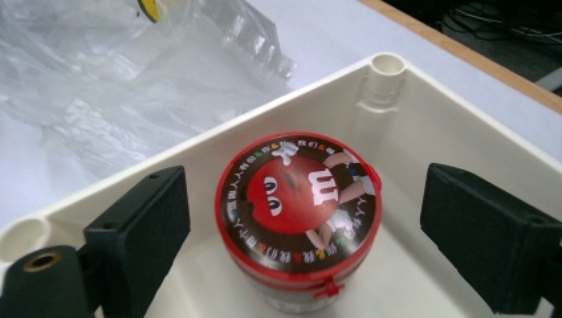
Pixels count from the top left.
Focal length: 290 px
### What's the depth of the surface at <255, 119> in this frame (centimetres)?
13.4

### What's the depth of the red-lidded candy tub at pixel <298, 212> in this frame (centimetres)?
10.7

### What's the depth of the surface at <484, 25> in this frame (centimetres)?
145.7

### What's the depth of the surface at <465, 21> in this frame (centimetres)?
147.8

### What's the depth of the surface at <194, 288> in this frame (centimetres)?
16.4

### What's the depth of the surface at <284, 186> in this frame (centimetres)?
11.4

